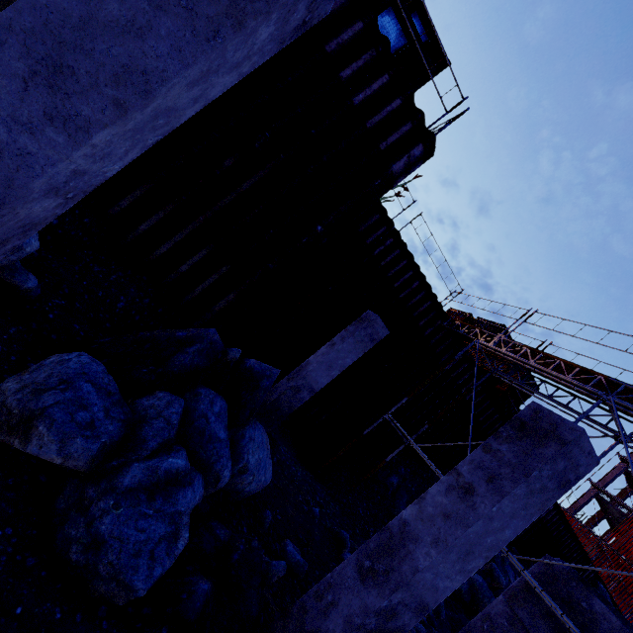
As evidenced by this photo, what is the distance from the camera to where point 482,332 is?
37.2 feet

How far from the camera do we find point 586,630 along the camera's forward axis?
6.07 meters

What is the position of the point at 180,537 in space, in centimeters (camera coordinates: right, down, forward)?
(-131, 213, 305)

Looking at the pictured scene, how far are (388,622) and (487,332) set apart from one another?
9.49m

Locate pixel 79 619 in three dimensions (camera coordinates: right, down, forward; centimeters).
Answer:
(-184, 235, 246)

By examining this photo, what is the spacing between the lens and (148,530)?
288 cm

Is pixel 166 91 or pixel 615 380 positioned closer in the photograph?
pixel 166 91

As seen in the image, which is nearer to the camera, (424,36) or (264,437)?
(264,437)

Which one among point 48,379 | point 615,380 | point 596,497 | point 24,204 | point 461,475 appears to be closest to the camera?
point 24,204

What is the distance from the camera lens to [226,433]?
173 inches

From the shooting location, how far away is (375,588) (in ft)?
10.8

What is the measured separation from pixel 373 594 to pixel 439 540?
881mm

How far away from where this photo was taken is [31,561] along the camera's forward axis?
2488 mm

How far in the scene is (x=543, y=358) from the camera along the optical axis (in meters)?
9.15

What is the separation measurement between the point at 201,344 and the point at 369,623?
12.7 feet

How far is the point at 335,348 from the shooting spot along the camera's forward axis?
7.94 m

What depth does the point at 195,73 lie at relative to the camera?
5.96 ft

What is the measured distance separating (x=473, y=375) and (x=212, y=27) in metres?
15.1

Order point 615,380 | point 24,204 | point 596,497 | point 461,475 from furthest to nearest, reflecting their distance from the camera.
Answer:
point 596,497 → point 615,380 → point 461,475 → point 24,204

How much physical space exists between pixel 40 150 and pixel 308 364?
6963 millimetres

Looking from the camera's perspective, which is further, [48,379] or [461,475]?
[461,475]

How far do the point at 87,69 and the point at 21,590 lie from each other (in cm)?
349

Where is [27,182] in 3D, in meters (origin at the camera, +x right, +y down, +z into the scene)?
(-1.53, -0.71, 1.68)
